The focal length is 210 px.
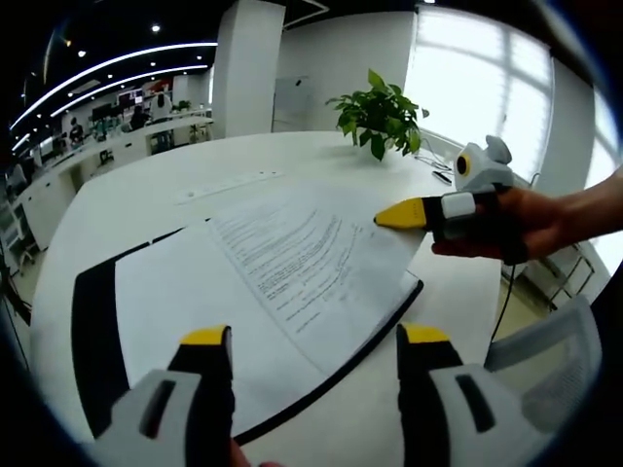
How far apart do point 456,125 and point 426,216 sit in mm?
2306

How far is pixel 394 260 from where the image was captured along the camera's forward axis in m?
0.183

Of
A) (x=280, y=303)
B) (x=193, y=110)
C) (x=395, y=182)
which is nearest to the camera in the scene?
(x=280, y=303)

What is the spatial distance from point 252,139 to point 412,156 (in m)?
0.924

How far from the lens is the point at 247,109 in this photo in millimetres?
2325

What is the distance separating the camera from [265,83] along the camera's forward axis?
2.243 metres

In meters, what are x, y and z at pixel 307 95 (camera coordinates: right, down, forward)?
(-0.109, -2.126, 2.654)

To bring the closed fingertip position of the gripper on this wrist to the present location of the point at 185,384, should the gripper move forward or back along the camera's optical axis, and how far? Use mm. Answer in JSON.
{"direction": "back", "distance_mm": 73}

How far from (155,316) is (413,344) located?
0.824 ft

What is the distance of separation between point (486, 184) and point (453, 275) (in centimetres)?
18.7

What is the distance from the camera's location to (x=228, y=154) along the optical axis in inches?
26.29

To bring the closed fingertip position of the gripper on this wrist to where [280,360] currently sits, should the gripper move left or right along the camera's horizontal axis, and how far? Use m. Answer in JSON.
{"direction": "left", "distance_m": 0.034}

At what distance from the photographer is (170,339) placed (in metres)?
0.155

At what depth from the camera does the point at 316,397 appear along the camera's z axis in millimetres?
142

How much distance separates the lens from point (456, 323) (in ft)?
0.696

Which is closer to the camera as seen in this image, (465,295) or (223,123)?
(465,295)

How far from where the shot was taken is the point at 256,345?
0.170 metres

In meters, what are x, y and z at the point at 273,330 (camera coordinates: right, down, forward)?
(-0.041, 0.097, 0.186)

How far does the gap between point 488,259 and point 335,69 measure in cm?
304.3

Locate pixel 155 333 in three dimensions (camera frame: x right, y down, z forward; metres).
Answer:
(-0.174, 0.109, 0.154)

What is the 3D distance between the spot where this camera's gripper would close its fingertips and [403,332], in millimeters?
50

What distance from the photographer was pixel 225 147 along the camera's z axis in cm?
75.6

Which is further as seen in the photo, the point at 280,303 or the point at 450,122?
the point at 450,122

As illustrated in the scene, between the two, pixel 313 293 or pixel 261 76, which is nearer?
pixel 313 293

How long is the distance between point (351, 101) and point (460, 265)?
75.9cm

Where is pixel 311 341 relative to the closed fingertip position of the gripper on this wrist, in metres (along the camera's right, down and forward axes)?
(-0.006, 0.047, 0.065)

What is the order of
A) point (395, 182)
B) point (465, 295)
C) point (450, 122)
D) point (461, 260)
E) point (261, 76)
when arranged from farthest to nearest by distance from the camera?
point (261, 76) → point (450, 122) → point (395, 182) → point (461, 260) → point (465, 295)
